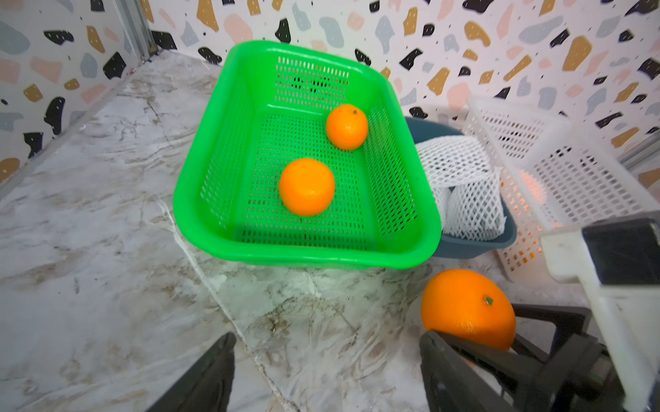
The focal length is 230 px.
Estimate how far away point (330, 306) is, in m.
0.270
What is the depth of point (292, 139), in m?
0.397
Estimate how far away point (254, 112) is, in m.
0.407
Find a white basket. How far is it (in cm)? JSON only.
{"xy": [567, 185], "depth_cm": 43.9}
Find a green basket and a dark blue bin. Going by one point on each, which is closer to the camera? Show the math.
Green basket: at (280, 88), depth ≈ 41.2 cm
Dark blue bin: at (454, 251), depth ≈ 30.1 cm
Depths: 30.1 < 41.2
Closer to the camera: dark blue bin
